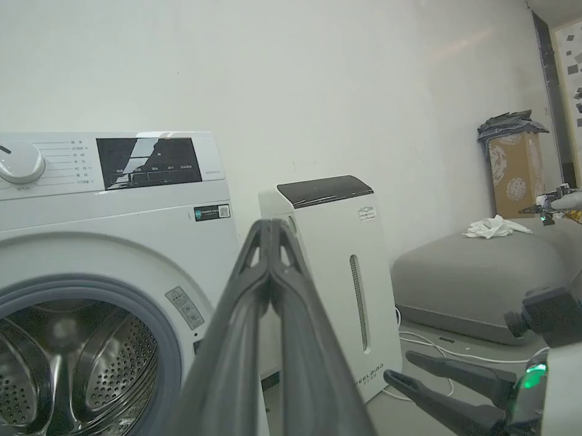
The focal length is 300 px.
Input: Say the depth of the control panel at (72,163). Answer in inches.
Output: About 15.6 in.
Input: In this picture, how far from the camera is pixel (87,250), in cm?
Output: About 40.9 cm.
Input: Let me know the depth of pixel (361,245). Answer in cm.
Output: About 98.6 cm.
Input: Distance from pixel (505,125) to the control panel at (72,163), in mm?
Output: About 2381 mm.
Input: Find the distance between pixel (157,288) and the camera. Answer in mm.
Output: About 466 mm.
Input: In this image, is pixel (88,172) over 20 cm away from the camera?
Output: Yes.
